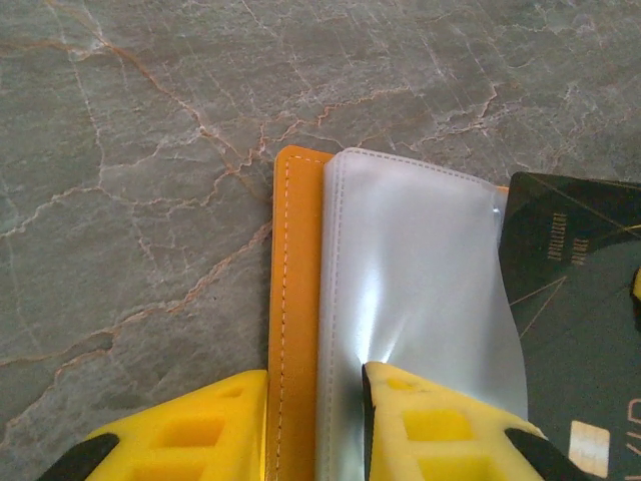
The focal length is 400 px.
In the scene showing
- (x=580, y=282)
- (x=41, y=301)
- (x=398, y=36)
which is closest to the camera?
(x=41, y=301)

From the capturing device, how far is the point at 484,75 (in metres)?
0.157

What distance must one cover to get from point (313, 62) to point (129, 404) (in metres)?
0.113

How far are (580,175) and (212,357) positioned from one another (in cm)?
15.7

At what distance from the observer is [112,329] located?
90 millimetres

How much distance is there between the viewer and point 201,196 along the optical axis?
0.106 meters

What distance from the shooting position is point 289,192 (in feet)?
0.350

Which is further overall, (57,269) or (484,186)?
(484,186)

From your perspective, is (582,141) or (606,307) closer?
(606,307)

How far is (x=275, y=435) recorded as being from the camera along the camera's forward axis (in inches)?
3.51

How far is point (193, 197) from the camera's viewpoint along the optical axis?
0.105 metres

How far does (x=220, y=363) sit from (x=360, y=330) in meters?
0.035

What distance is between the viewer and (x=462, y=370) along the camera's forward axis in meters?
0.108

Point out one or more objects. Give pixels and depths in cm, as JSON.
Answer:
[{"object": "grey veined table", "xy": [130, 200], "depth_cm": 9.9}, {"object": "dark credit card", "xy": [571, 301], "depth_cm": 10.8}, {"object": "card holder", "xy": [296, 301], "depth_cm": 10.0}]

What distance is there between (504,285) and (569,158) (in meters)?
0.078

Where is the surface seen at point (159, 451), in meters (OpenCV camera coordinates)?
(-0.024, 0.032, 0.059)

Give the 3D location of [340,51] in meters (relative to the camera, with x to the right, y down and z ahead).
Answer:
(0.008, -0.066, 0.136)

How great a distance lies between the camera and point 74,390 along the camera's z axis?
0.278 ft
